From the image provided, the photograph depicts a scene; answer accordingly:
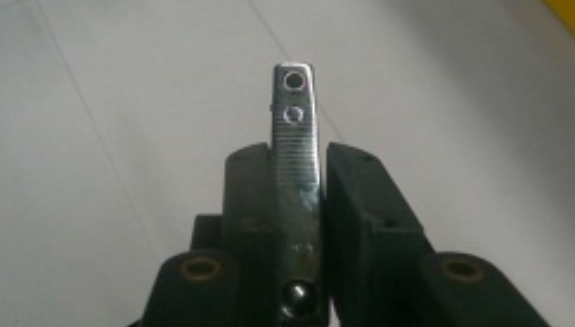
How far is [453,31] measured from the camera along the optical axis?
25.3 cm

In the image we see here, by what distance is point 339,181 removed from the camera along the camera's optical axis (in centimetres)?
8.9

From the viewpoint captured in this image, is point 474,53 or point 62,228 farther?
point 474,53

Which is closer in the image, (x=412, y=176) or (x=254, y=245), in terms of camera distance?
(x=254, y=245)

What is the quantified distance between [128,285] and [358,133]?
115 mm

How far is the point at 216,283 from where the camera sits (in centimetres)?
6.7

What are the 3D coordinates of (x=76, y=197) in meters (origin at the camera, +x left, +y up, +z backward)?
(0.086, -0.014, -0.205)

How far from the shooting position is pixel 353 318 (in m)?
0.079

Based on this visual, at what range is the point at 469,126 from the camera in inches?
9.19

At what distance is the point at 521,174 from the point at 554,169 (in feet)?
0.050

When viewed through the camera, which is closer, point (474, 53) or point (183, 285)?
point (183, 285)

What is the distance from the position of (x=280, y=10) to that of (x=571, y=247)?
16.4cm

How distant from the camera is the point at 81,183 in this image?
0.207 m

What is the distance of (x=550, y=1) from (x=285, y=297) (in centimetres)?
23.9

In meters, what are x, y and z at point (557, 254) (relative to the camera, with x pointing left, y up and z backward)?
(-0.108, -0.037, -0.214)

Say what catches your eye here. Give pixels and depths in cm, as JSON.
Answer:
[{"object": "small metal nail clipper", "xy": [294, 157], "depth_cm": 9.3}]

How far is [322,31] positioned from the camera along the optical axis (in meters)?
0.247

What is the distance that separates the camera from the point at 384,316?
0.076 meters
